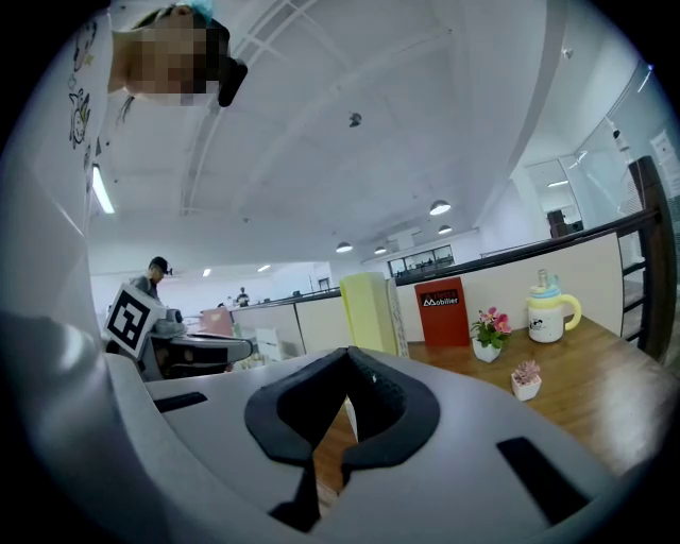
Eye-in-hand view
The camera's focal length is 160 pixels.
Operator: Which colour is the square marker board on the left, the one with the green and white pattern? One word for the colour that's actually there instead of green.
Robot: Black
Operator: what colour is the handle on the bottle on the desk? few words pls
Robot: Yellow
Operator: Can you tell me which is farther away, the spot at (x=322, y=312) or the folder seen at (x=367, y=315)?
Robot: spot at (x=322, y=312)
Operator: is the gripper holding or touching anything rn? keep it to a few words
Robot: Nothing, as far as visible
